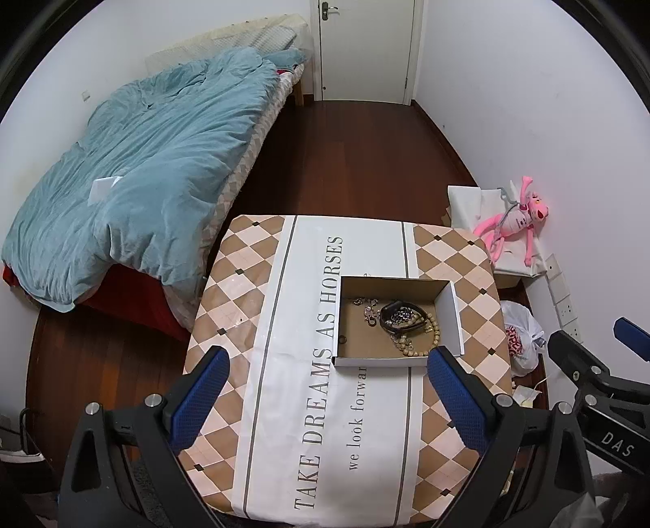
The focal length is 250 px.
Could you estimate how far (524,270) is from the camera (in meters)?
0.733

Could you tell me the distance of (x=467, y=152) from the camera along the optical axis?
1.201 metres

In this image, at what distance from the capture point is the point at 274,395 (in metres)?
0.339

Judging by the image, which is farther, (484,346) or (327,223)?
(327,223)

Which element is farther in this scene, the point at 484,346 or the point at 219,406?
the point at 484,346

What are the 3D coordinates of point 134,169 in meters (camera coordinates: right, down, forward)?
(-0.423, -0.235, 0.390)

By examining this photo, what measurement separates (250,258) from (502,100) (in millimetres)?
1290

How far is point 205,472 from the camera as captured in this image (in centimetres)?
26.4

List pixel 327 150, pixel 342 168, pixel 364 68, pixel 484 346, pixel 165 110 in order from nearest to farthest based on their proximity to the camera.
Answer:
pixel 484 346 < pixel 165 110 < pixel 342 168 < pixel 327 150 < pixel 364 68

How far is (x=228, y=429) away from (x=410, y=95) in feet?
8.825

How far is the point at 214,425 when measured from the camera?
1.011 ft

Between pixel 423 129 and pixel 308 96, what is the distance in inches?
43.85

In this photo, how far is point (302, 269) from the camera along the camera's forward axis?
0.454 metres

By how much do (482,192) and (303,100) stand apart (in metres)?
1.836

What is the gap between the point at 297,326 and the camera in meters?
0.397

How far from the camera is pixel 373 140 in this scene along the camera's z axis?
1.526 m

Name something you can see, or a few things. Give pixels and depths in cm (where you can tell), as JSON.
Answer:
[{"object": "bed", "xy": [134, 171], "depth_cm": 38.4}, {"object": "dark leather strap bracelet", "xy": [403, 316]}, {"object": "tan-and-cream diamond-patterned cloth", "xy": [260, 293], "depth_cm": 42.9}, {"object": "silver chain", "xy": [368, 310]}]

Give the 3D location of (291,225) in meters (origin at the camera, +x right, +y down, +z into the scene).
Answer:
(-0.073, -0.105, 0.510)
